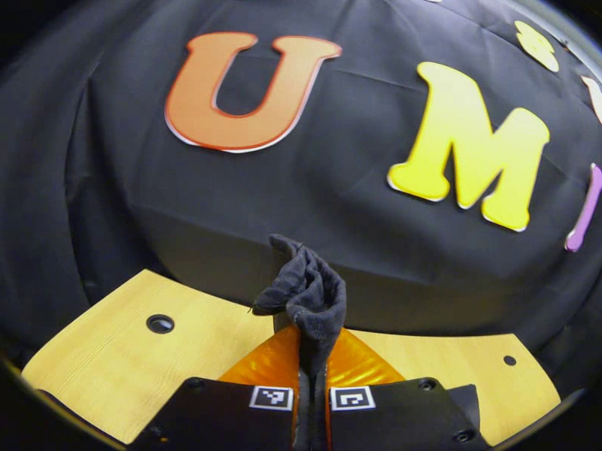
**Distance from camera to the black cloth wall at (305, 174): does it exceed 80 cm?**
No.

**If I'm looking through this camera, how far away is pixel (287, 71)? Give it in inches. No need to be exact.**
Somewhere near 14 in.

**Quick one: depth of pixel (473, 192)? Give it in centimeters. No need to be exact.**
It's 38 cm away.

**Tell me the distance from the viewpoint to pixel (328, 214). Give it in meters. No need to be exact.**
0.40 m or so.

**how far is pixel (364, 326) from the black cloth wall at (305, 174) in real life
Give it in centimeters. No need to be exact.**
Straight line: 40 cm.

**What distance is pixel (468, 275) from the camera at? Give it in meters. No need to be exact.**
Depth: 0.43 m.

